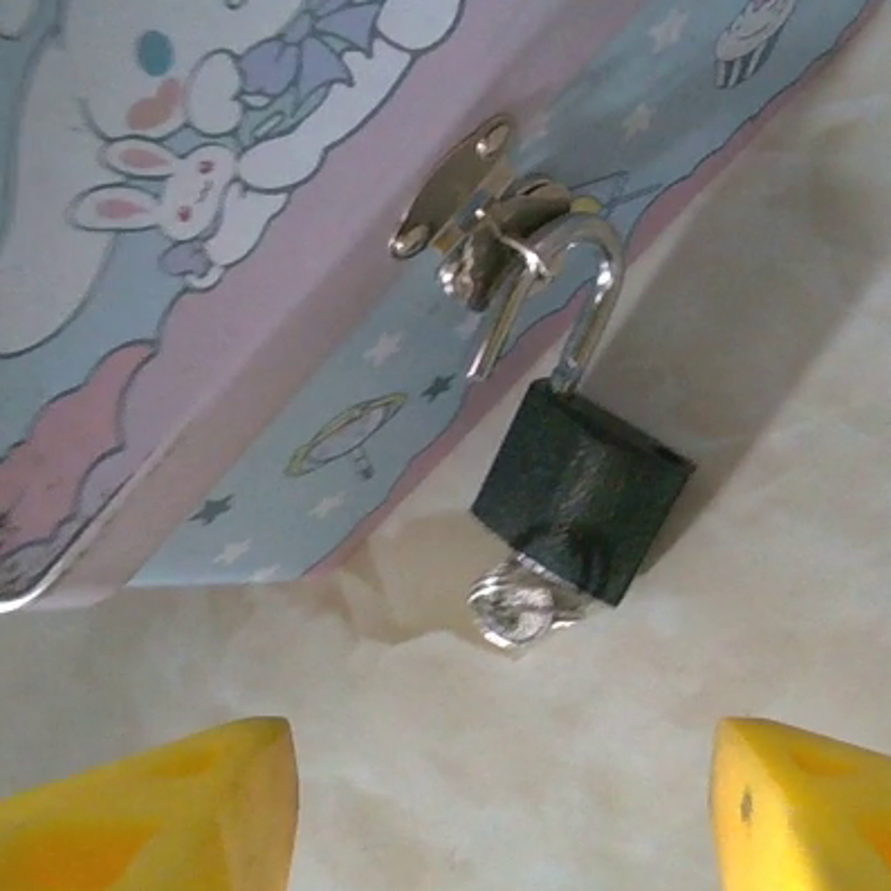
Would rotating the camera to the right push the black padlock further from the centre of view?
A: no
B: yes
A
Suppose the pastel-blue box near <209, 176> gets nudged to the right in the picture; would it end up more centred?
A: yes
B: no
A
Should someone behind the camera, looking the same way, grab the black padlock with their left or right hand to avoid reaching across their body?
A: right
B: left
A
